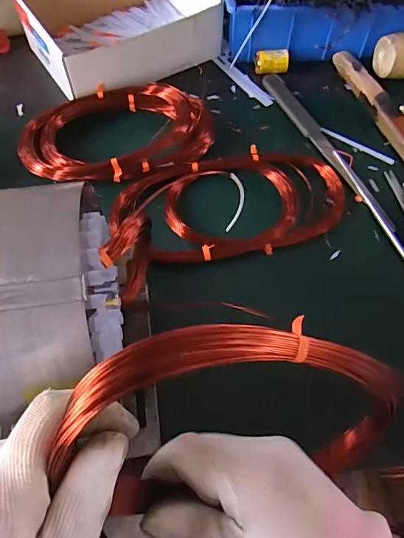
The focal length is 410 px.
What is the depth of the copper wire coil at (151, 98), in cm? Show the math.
Endpoints: (20, 160), (209, 113)
True size ~ 23.7 cm
Size in the image = sqrt((209 - 20)**2 + (160 - 113)**2) = 195 px
Distance = focal length * true size / size in the image = 410 * 23.7 / 195 = 49.8 cm
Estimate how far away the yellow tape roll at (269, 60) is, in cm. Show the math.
Endpoints: (254, 62), (289, 62)
True size ~ 5.0 cm
Size in the image = 289 - 254 = 35 px
Distance = focal length * true size / size in the image = 410 * 5.0 / 35 = 58.6 cm
